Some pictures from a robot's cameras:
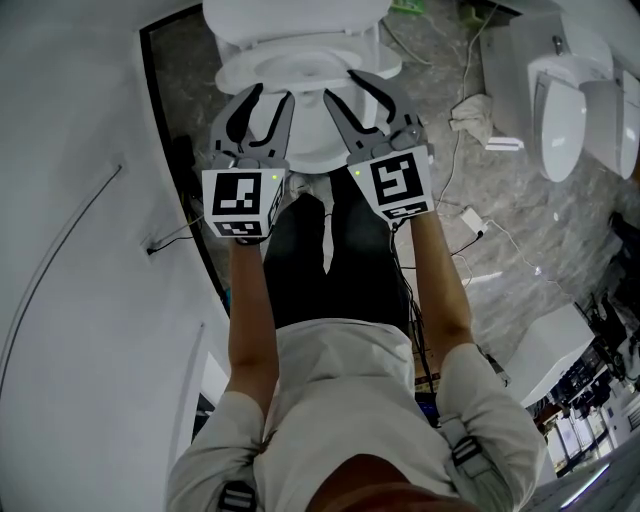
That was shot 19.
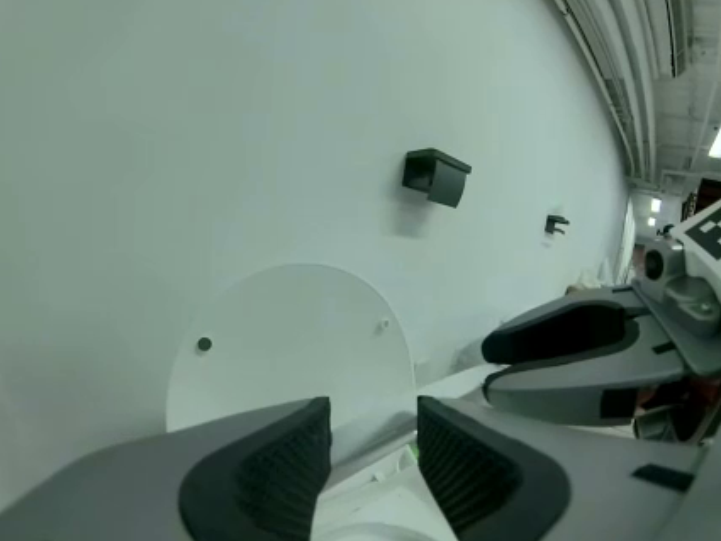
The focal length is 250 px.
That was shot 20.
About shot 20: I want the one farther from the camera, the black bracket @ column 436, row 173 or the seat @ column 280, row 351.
black bracket
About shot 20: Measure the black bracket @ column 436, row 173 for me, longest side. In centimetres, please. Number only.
18.3
